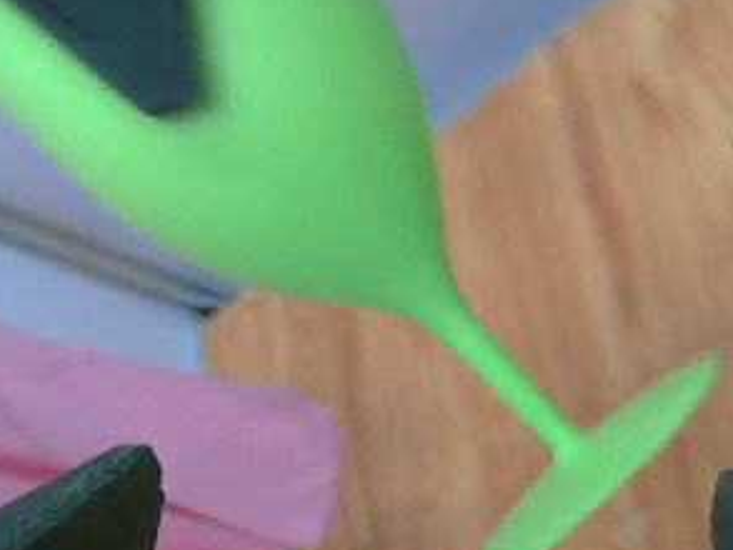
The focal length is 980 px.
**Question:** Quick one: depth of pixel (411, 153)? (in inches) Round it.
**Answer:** 8 in

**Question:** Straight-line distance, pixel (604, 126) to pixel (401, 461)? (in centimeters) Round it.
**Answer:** 27 cm

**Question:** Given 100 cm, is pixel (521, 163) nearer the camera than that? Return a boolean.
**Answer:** true

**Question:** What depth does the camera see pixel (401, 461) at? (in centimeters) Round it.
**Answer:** 70 cm

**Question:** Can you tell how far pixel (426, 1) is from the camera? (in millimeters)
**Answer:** 772 mm

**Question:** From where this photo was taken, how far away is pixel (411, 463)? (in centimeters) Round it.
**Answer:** 69 cm

